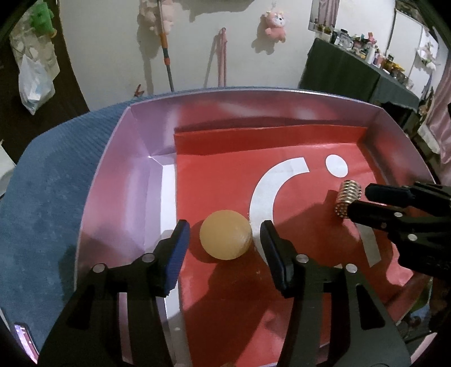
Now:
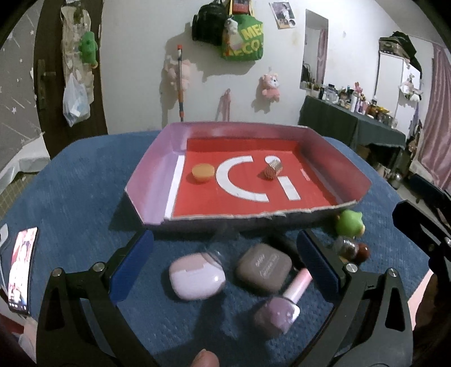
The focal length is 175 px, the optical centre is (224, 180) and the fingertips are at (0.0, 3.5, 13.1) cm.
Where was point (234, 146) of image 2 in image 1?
[271, 138]
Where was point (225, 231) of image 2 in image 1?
out of view
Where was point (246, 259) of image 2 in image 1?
out of view
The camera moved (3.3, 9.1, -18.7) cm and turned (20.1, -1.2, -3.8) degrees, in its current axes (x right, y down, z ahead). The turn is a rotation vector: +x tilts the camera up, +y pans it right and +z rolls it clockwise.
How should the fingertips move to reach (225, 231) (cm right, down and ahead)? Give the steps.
In image 1: out of view, so can't triangulate
Depth: about 19.4 cm
Right of the camera: about 0.2 cm
Down from the camera: about 5.9 cm
From the fingertips = (right, down, depth) - fingertips = (0.2, 5.9, 19.4) - (0.0, 3.5, 13.1) = (0.2, 2.4, 6.3) cm
Would the fingertips close on that exact spot? no
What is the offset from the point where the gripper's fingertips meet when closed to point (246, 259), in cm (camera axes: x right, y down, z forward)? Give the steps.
In image 1: out of view, so can't triangulate
Depth: about 16.0 cm
Right of the camera: about 2.3 cm
Down from the camera: about 7.9 cm
From the fingertips = (right, down, depth) - fingertips = (2.3, 7.9, 16.0) - (0.0, 3.5, 13.1) = (2.3, 4.4, 2.9) cm
Would the fingertips close on that exact spot? no
